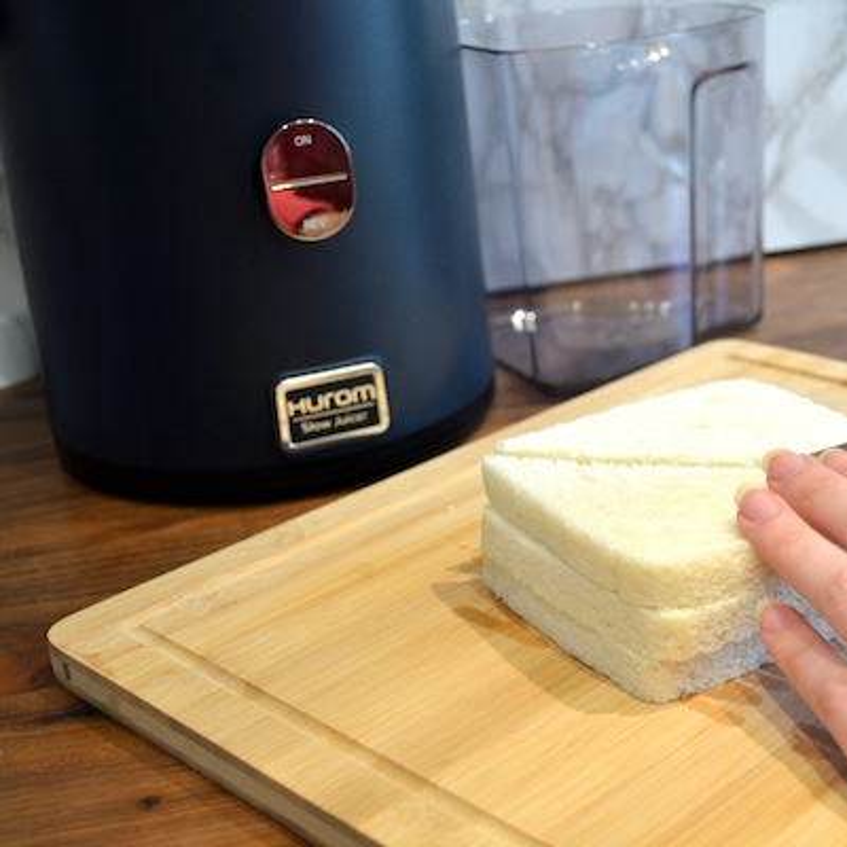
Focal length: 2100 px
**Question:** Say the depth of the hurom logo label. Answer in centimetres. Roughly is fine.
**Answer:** 73

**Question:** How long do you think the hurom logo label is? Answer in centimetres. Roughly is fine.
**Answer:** 4

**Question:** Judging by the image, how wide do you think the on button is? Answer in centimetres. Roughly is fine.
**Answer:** 3

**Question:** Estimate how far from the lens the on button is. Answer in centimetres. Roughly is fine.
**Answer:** 70

